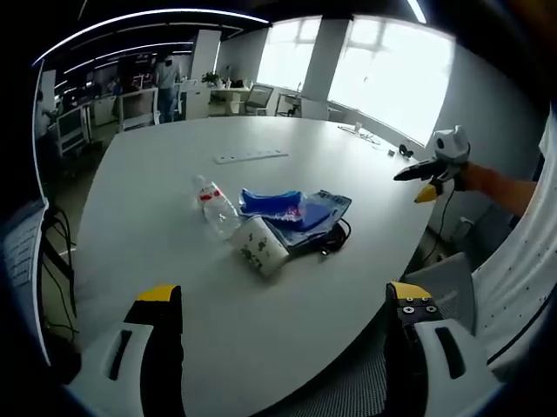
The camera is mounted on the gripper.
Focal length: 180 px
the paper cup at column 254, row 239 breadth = 5.9 cm
